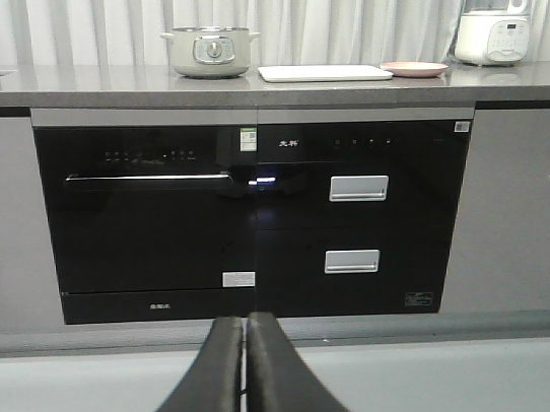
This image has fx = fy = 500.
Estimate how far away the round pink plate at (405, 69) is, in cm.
142.6
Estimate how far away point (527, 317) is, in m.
1.65
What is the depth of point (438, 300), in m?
1.60
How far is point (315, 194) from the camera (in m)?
1.43
